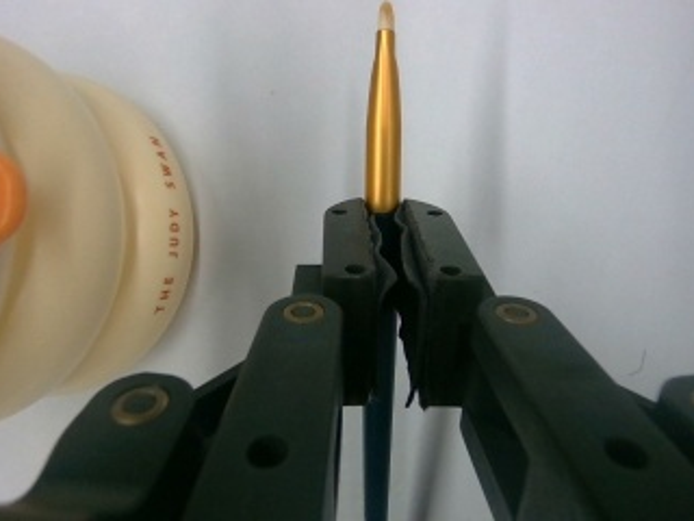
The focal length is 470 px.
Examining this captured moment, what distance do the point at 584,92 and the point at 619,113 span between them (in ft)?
0.04

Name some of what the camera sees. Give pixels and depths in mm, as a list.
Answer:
- gold brush [384, 120]: 107 mm

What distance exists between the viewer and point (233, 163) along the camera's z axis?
0.16 metres

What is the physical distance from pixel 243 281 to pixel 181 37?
8.7 centimetres

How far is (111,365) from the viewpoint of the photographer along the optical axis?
142 mm

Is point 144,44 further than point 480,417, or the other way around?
point 144,44

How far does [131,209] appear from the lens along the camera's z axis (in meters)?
0.13

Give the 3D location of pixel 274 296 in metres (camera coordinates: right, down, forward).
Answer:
(-0.024, 0.012, 0.155)

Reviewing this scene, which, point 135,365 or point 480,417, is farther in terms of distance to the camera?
point 135,365

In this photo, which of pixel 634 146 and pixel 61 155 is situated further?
pixel 634 146

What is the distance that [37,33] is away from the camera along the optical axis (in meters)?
0.18

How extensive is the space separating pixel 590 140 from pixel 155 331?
141 millimetres

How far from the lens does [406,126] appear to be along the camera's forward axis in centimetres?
14.4

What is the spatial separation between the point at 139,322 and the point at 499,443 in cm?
10.7

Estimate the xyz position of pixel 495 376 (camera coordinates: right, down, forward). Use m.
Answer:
(0.022, 0.017, 0.070)

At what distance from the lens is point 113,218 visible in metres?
0.12

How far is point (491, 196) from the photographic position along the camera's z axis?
5.43 inches

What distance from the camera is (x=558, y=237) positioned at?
133mm
